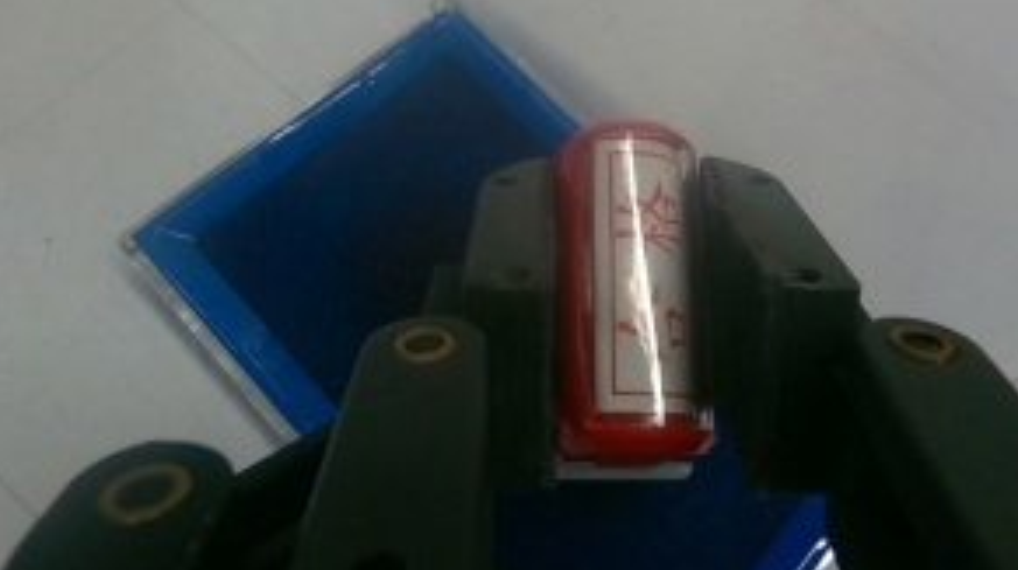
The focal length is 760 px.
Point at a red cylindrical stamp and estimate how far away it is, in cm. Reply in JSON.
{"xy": [634, 424], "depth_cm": 8.5}
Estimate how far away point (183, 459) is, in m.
0.061
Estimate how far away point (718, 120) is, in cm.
19.2
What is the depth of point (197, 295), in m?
0.143
